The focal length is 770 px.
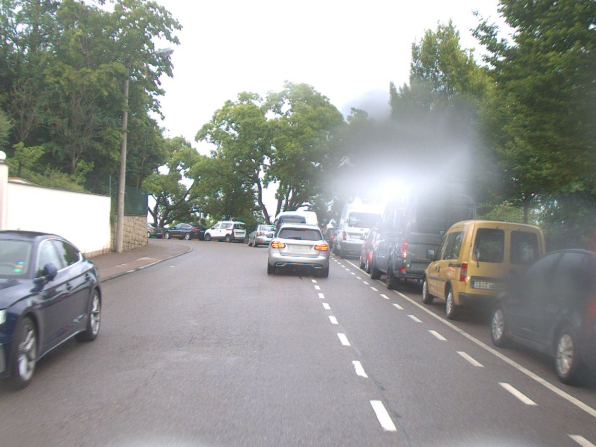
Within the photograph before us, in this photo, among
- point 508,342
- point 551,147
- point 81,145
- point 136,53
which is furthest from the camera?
point 136,53

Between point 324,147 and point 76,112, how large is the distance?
33.1 m

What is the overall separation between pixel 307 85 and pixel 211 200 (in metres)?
15.3

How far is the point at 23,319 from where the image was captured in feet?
23.3

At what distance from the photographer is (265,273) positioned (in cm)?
2292

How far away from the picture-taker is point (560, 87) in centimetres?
1073

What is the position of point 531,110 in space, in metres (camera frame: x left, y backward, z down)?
(-3.52, -11.51, -1.61)

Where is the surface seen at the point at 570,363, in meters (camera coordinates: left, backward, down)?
(-2.97, -8.35, 1.46)

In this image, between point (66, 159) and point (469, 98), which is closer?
point (469, 98)

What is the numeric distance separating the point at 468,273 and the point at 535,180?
547 cm

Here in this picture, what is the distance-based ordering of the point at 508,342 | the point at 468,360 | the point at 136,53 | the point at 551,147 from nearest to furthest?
the point at 468,360, the point at 508,342, the point at 551,147, the point at 136,53

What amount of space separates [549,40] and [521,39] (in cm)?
197

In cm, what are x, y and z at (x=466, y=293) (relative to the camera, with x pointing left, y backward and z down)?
(-293, -1339, 116)

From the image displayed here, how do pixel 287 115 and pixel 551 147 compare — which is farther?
pixel 287 115

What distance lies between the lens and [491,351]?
10285 mm

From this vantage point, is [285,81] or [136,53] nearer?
[136,53]

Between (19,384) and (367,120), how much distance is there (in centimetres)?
6149

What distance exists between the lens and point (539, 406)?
279 inches

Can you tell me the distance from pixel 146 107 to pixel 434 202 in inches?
734

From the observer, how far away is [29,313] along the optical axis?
743cm

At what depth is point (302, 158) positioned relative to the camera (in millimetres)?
71588

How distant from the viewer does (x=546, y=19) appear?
10.1 metres

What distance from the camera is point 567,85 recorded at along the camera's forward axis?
10105 millimetres
